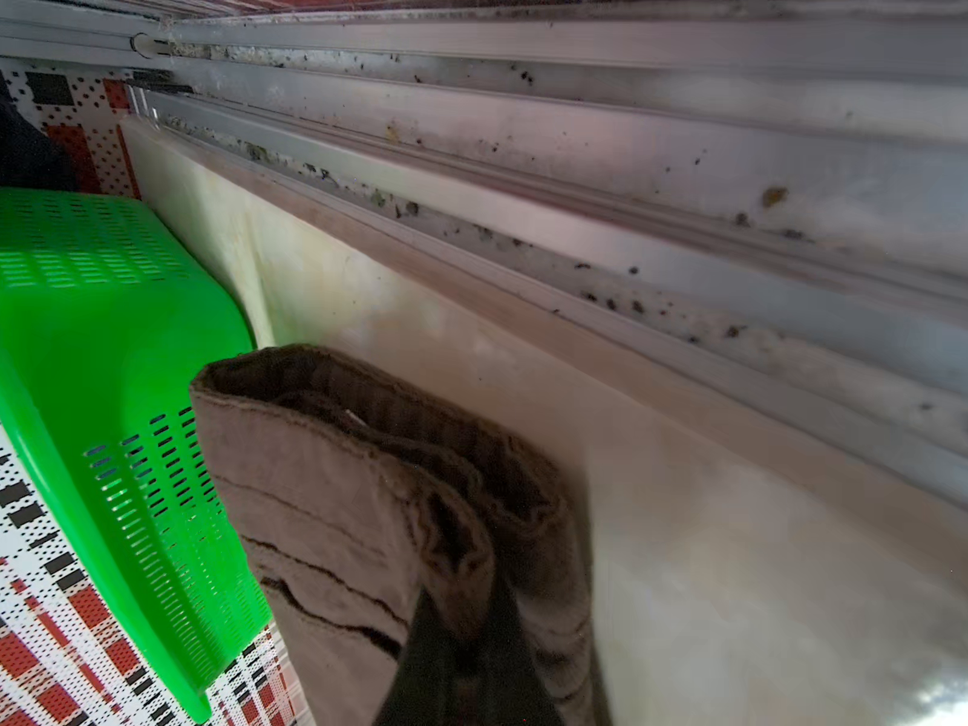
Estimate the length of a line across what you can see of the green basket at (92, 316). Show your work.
Physical size: about 34.2 cm
Opposite edges: (26, 189), (260, 630)
Apparent size = sqrt((260 - 26)^2 + (630 - 189)^2) = 499 px
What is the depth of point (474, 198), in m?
0.118
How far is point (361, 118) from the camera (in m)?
0.168
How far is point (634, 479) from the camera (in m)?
0.084
